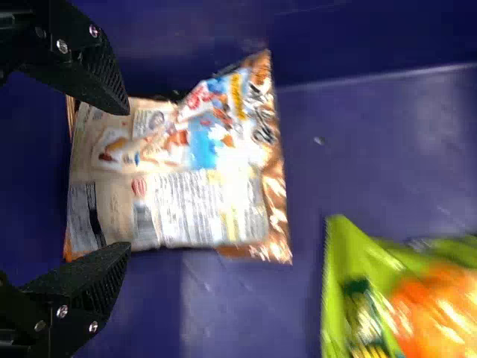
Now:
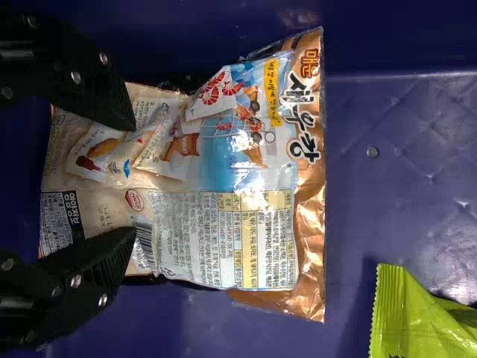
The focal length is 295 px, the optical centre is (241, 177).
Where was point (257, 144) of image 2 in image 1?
[229, 133]
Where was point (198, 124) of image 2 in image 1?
[187, 124]
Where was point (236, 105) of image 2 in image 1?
[213, 108]
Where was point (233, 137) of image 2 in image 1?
[212, 130]
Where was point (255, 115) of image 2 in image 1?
[226, 113]
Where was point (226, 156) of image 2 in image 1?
[208, 143]
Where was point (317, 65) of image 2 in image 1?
[267, 75]
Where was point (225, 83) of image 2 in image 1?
[203, 93]
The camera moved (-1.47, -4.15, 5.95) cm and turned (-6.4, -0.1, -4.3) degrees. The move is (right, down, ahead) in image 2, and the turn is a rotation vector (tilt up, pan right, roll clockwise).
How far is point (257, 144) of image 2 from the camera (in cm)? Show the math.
In image 1: (229, 133)
Lens distortion: small
Without the rotation = (229, 133) rotated by (6.4, 0.1, 4.3) degrees = (234, 98)
Parallax in y = 98 - 144 = -46 px
Pixels from centre = 98 - 177 = -79 px
Depth = (focal length · move down - pixels from centre · move ahead) / parallax = (295 · (-4.15) - (-79) · 5.95) / (-46) = (-1224.25 - (-470.05)) / (-46) = -754.2 / (-46) = 16.4 cm
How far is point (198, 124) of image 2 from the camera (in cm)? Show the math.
In image 1: (187, 124)
Lens distortion: small
Without the rotation = (187, 124) rotated by (6.4, 0.1, 4.3) degrees = (192, 85)
Parallax in y = 85 - 124 = -39 px
Pixels from centre = 85 - 177 = -92 px
Depth = (focal length · move down - pixels from centre · move ahead) / parallax = (295 · (-4.15) - (-92) · 5.95) / (-39) = (-1224.25 - (-547.4)) / (-39) = -676.85 / (-39) = 17.4 cm
